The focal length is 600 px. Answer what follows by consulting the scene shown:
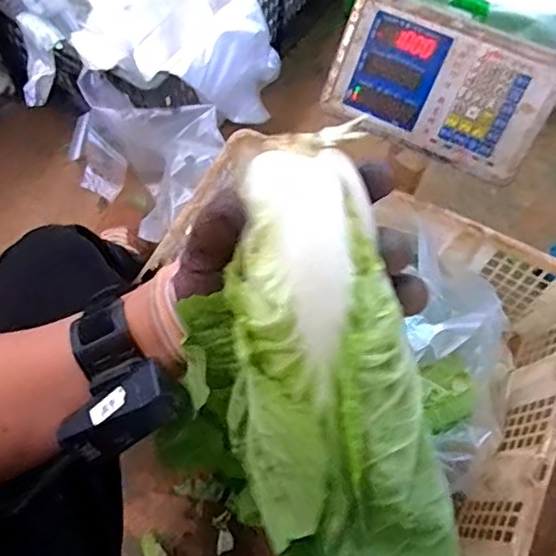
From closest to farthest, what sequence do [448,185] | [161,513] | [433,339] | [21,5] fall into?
1. [433,339]
2. [161,513]
3. [21,5]
4. [448,185]

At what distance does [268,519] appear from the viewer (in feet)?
0.93

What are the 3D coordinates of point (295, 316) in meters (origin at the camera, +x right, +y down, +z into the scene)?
(0.007, 0.017, 0.264)

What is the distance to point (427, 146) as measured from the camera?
702 mm

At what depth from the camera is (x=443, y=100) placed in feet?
2.22

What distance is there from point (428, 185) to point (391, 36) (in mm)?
405

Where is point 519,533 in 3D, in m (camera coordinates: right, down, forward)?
(0.230, 0.244, 0.589)

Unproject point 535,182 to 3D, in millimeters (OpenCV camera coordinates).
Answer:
(436, -163, 1031)

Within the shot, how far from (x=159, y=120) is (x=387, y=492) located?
708 millimetres

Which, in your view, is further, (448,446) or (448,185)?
(448,185)

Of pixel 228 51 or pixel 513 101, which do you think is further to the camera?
pixel 228 51

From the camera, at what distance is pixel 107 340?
343mm

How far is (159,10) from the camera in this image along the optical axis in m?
0.91

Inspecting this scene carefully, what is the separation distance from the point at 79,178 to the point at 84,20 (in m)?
0.26

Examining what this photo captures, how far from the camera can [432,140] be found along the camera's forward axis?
27.48 inches

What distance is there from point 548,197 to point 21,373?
3.041ft

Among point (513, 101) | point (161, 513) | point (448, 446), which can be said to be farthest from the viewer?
point (161, 513)

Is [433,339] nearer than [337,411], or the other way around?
[337,411]

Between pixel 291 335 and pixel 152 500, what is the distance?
65.1 cm

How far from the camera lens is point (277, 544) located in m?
0.27

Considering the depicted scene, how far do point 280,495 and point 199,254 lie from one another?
0.406 feet

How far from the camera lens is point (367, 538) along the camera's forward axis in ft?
0.92

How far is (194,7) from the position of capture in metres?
0.93
